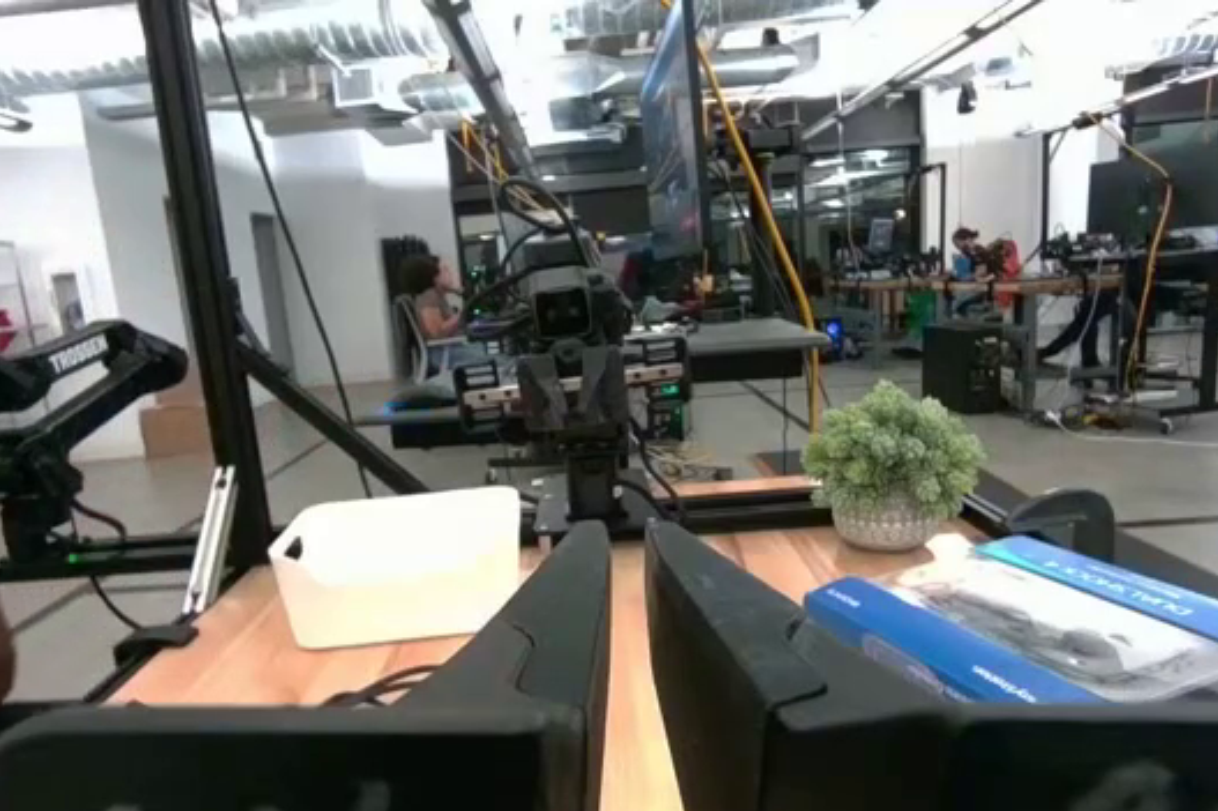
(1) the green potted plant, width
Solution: approximately 13.6 cm
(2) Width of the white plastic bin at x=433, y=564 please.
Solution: approximately 18.5 cm
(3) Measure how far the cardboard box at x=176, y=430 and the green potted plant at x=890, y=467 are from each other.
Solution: approximately 547.1 cm
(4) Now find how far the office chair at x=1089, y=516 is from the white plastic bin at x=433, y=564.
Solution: approximately 56.9 cm
